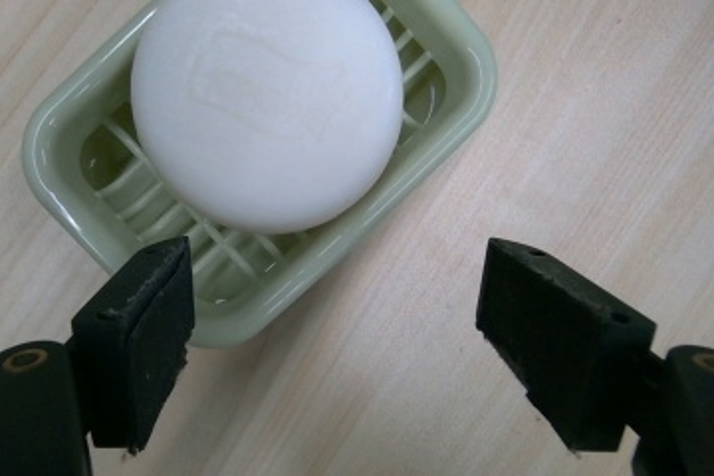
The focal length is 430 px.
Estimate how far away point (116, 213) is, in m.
0.141
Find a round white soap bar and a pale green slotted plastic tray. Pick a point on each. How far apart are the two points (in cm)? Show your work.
Round white soap bar: pixel (266, 94), depth: about 9.6 cm
Pale green slotted plastic tray: pixel (96, 187), depth: about 13.6 cm
Offset across the image: about 5.9 cm
Depth offset = 13.6 - 9.6 = 4.0 cm
Total distance = sqrt(offset across the image^2 + depth offset^2) = sqrt(5.9^2 + 4.0^2) = 7.1 cm
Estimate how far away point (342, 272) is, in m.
0.152
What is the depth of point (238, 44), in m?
0.095
